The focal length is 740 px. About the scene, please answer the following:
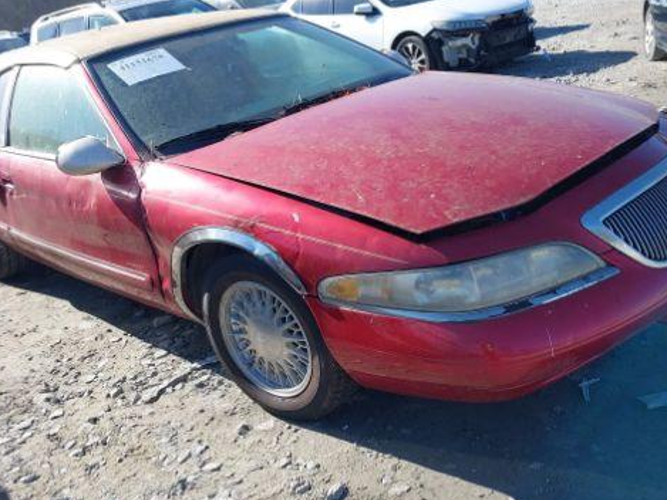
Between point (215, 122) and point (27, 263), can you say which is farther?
point (27, 263)

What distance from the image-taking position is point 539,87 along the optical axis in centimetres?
349

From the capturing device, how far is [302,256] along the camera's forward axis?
2.60 m

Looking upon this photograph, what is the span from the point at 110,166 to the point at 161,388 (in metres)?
1.10

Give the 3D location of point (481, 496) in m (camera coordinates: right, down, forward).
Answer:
(0.51, 0.84, 2.55)

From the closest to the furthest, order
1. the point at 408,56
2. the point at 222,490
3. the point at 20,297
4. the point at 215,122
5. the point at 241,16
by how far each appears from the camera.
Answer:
the point at 222,490, the point at 215,122, the point at 241,16, the point at 20,297, the point at 408,56

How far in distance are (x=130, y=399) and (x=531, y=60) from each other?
27.4 ft

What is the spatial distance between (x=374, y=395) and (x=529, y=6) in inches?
314

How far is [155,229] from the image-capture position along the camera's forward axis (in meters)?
3.20

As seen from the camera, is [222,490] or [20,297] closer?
[222,490]

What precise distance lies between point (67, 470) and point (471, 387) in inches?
71.1

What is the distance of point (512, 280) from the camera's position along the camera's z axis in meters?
2.35

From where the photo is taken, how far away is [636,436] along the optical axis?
2.65 metres

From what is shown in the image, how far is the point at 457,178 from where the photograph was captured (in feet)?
8.44

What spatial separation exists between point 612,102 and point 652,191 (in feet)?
2.40

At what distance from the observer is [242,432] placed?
314cm

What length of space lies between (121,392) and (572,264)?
229 cm

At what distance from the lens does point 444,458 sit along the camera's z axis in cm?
276

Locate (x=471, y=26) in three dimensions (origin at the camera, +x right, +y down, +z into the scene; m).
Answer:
(1.68, -2.73, 9.05)

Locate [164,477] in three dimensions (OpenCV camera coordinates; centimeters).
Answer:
(-67, 91, 296)

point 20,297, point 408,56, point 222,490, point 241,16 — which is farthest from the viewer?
point 408,56

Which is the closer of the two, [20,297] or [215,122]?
[215,122]

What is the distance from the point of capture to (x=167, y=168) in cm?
317
